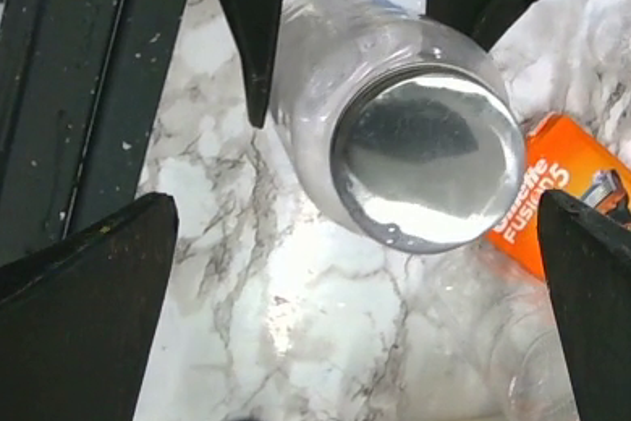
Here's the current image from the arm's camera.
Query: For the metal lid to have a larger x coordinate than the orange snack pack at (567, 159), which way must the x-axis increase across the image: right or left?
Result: left
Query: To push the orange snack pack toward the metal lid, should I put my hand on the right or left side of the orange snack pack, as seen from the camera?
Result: right
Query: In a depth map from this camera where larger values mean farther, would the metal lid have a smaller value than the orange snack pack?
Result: yes
